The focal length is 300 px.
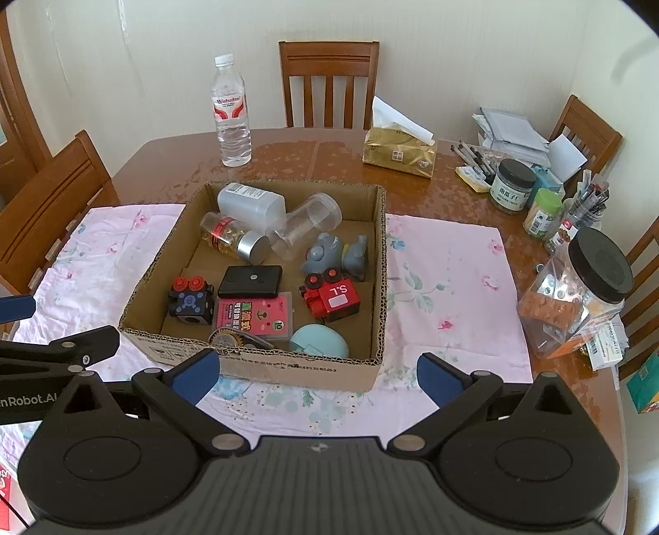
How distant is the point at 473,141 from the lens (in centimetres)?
120.1

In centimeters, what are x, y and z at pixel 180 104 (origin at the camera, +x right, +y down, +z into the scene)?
(-65.1, -83.1, 115.4)

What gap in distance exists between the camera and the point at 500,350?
0.309 m

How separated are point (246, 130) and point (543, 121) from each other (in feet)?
4.555

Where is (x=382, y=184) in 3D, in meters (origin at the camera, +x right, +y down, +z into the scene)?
(0.107, -0.169, 0.503)

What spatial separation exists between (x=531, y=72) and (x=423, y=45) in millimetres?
511

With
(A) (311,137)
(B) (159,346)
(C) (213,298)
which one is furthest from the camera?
(A) (311,137)

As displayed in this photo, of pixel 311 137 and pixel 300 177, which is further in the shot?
pixel 311 137

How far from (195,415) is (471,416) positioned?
0.222 feet

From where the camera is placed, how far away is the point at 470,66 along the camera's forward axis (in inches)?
36.01

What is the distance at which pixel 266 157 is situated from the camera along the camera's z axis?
0.567 metres

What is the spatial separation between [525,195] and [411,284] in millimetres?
282

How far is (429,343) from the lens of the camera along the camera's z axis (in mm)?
321

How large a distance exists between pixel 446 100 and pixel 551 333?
46.61 inches

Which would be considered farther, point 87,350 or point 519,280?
point 519,280

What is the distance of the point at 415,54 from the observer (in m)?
0.927

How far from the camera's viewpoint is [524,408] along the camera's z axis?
0.201 ft

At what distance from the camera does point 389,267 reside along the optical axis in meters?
0.387

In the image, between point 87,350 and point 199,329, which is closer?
point 87,350

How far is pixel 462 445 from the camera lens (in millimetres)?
52

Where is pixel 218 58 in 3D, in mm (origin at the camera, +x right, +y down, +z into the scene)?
(-169, -377, 394)

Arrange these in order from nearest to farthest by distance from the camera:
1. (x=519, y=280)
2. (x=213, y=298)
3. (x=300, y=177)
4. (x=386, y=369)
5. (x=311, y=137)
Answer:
(x=386, y=369), (x=213, y=298), (x=519, y=280), (x=300, y=177), (x=311, y=137)

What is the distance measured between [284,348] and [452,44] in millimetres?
1284
